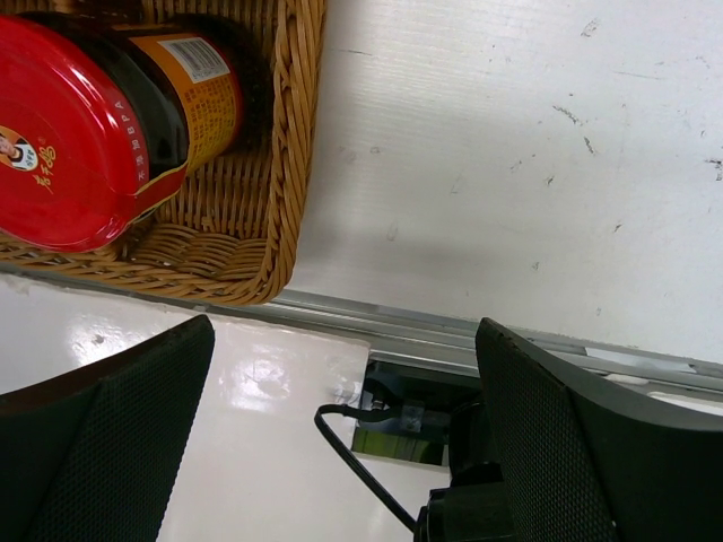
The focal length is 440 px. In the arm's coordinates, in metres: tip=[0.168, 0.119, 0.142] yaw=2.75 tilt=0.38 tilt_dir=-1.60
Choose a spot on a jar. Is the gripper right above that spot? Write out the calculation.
Jar: at (116, 112)
Going straight down, the gripper lands at: (384, 192)
Gap right in the picture ≈ -0.058 m
Gap up in the picture ≈ 0.069 m
Picture right, in the arm's axes = (cos(yaw), sin(yaw)) = (cos(2.75), sin(2.75)) = (-0.924, 0.382)
Picture up, in the arm's axes = (-sin(yaw), cos(yaw)) = (-0.382, -0.924)
Move = gap right × picture right + gap up × picture up = -0.058 × (-0.924, 0.382) + 0.069 × (-0.382, -0.924) = (0.027, -0.086) m
Target = tip + move = (0.168, 0.119) + (0.027, -0.086) = (0.195, 0.033) m
Distance to move = √(0.027² + (-0.086)²) = 0.090 m
Lined up (within 0.02 m)? 0.090 ≥ 0.02, so no
